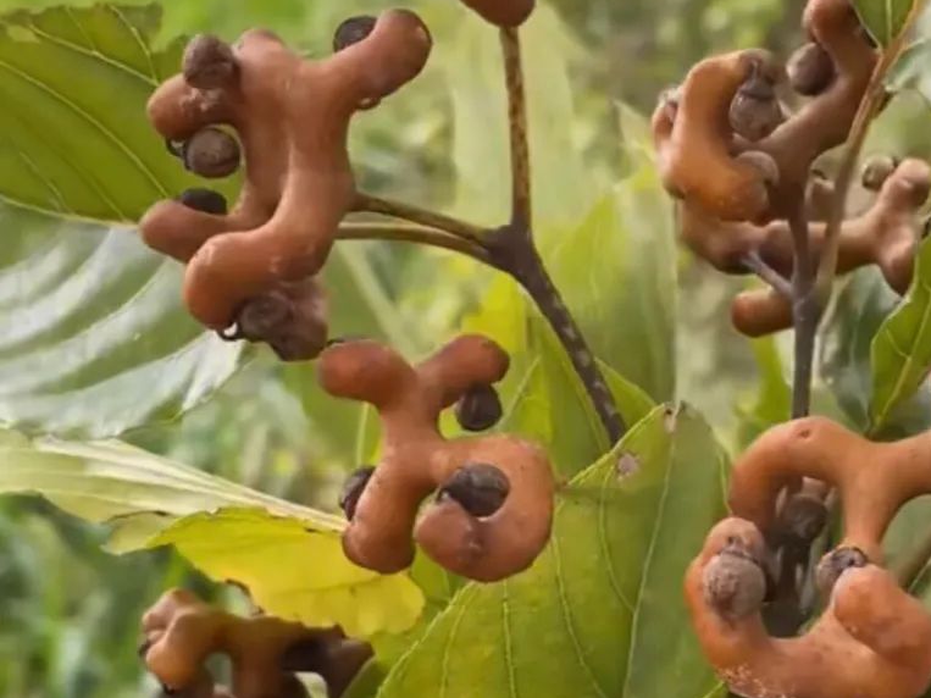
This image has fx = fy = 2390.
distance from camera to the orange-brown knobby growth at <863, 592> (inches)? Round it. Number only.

8

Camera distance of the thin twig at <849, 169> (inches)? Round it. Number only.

11

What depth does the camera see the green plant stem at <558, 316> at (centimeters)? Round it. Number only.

27

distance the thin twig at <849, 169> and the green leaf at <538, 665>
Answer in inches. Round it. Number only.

3

